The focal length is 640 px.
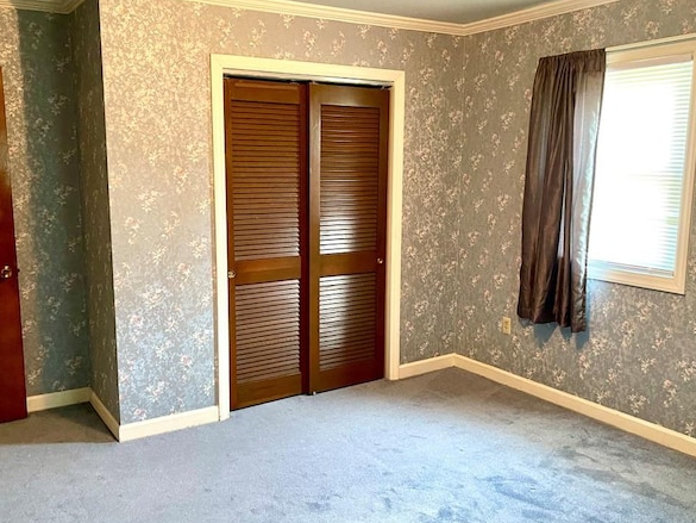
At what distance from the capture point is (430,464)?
323cm

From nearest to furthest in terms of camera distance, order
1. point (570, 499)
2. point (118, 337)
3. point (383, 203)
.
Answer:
point (570, 499) < point (118, 337) < point (383, 203)

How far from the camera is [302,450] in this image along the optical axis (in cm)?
336

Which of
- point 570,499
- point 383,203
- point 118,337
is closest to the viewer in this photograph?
point 570,499

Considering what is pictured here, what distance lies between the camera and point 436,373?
15.0ft

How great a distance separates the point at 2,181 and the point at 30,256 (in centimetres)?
47

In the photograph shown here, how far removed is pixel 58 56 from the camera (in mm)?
3746

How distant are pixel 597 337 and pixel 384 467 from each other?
1499mm

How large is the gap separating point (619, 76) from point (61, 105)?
126 inches

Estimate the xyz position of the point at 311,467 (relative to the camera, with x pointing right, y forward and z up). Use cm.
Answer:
(-18, 318, -103)

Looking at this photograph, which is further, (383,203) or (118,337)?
(383,203)

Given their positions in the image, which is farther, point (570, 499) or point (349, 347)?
point (349, 347)

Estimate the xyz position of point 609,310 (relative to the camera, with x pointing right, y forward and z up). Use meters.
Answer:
(1.50, 3.63, -0.28)

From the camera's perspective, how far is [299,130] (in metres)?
3.90

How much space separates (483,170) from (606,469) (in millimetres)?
2080

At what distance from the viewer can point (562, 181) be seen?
3.69m

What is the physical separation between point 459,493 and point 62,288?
2643mm

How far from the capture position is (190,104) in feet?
11.3

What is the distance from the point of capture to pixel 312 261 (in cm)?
404

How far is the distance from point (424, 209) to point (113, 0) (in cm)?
231

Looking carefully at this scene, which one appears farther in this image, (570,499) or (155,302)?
(155,302)

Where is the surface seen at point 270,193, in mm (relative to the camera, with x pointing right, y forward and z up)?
(-467, 3849, 410)

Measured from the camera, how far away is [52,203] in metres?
3.83
